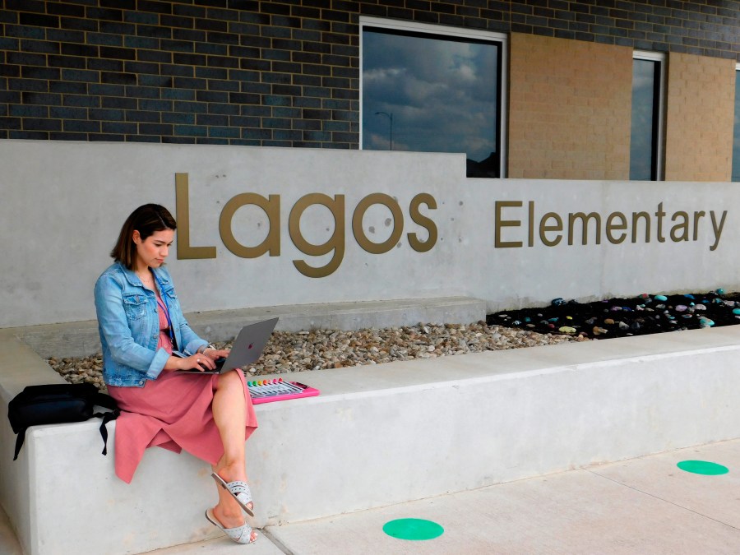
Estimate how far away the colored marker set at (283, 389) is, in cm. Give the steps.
Endpoints: (251, 398), (317, 389)
Real span ≈ 30.5 cm
Span in the image = sqrt((317 - 251)^2 + (398 - 389)^2) = 67 px
Focal length ≈ 810 px
Distance = focal length * real span / span in the image = 810 * 30.5 / 67 = 368.7 cm
